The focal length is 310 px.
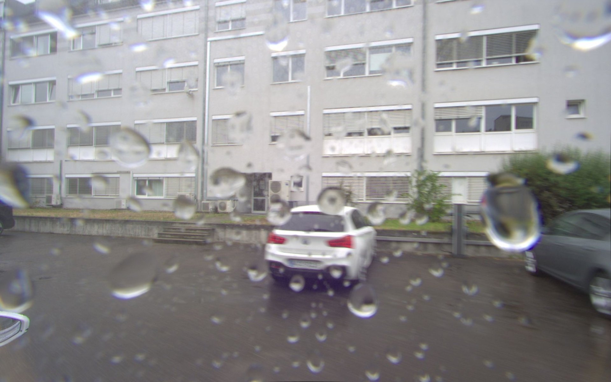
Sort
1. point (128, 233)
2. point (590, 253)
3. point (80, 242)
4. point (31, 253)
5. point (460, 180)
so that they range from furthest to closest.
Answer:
1. point (460, 180)
2. point (128, 233)
3. point (80, 242)
4. point (31, 253)
5. point (590, 253)

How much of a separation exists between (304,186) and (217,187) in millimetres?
5084

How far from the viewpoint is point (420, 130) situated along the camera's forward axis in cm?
1459

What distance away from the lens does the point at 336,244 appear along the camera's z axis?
519 centimetres

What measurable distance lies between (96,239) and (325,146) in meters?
10.5

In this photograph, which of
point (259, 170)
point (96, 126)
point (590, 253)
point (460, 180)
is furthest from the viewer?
point (96, 126)

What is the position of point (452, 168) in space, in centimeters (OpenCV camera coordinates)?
(668, -122, 1420)

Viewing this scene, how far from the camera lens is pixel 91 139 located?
2190 cm

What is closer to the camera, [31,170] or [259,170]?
[259,170]

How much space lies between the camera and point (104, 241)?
1077cm

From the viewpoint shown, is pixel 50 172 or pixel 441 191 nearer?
pixel 441 191

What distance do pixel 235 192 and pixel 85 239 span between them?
289 inches

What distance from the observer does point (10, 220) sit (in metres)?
12.3

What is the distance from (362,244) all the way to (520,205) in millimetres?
7689

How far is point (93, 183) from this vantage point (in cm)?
1955

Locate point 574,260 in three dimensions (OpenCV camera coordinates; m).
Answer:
(4.46, 1.01, 5.18)

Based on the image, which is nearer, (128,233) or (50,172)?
(128,233)

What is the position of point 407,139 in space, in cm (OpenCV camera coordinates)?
(486, -261, 1489)

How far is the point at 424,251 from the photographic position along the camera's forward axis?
933 centimetres

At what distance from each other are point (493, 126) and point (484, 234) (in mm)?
12441

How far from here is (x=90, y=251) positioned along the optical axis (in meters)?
8.70

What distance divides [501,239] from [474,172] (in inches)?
236

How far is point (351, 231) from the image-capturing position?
545 centimetres
